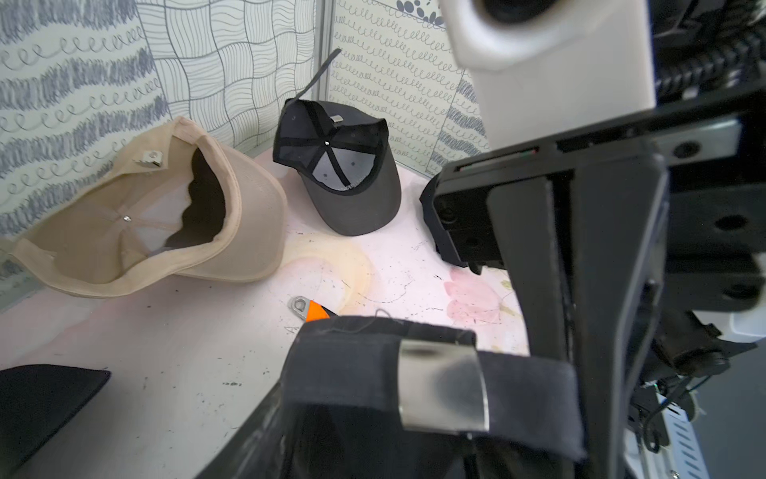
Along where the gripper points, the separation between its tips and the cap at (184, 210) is 0.32 m.
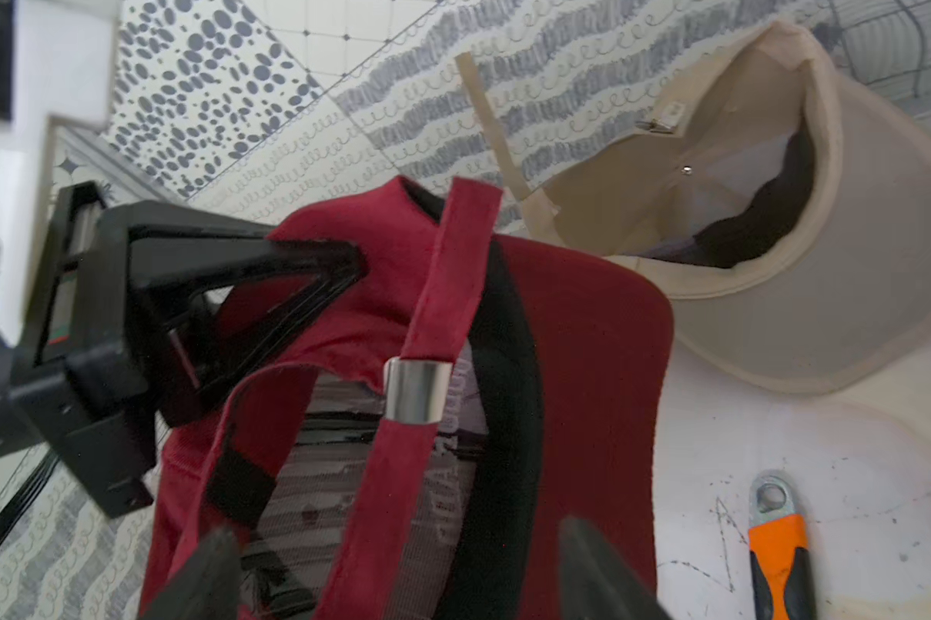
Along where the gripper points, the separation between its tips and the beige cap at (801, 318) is 0.22 m.
